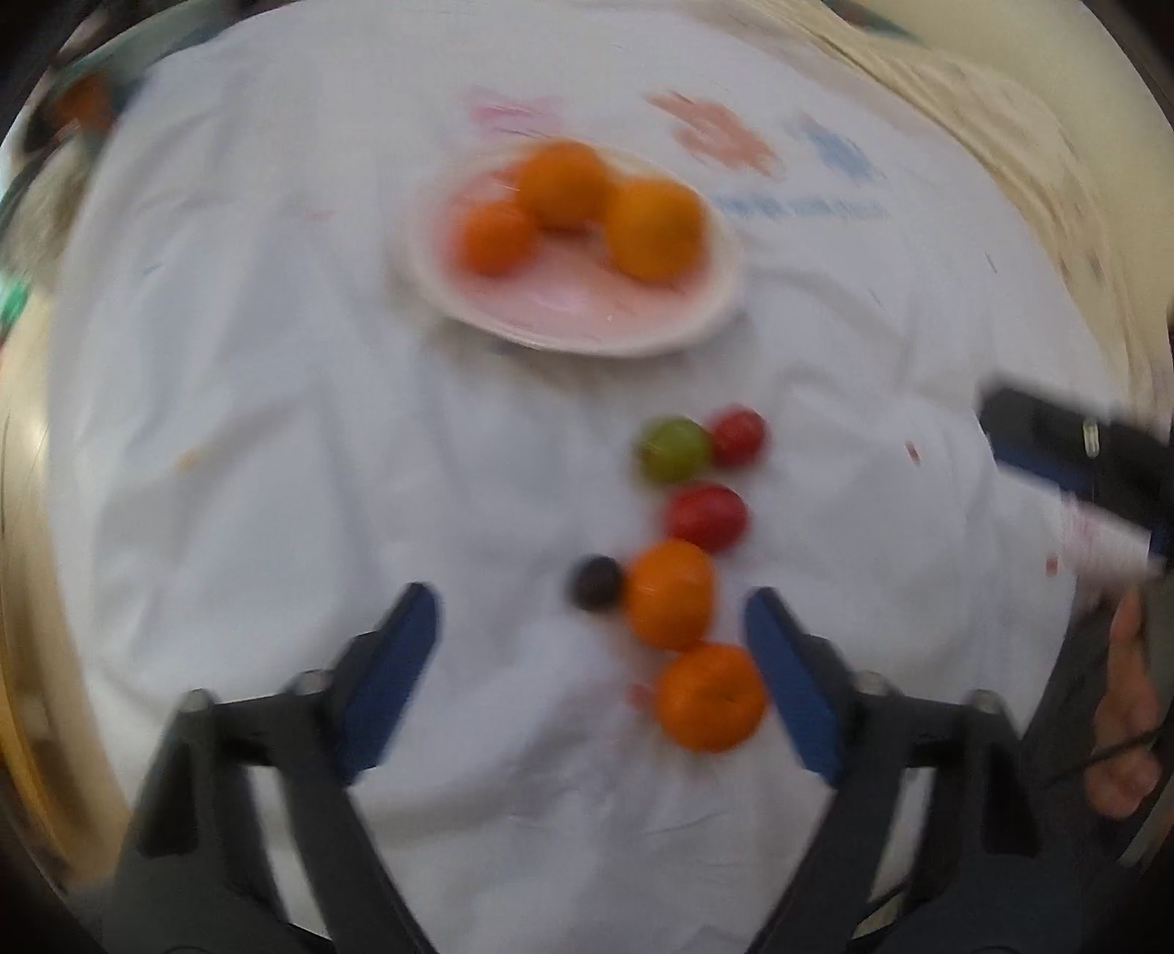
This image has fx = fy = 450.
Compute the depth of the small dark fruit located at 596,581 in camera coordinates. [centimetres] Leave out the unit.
17.6

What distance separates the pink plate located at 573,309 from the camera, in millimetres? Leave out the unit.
235

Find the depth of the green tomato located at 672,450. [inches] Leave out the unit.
7.6

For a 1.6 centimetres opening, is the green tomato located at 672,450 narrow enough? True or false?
False

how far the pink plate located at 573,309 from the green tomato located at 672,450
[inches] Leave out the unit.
3.9

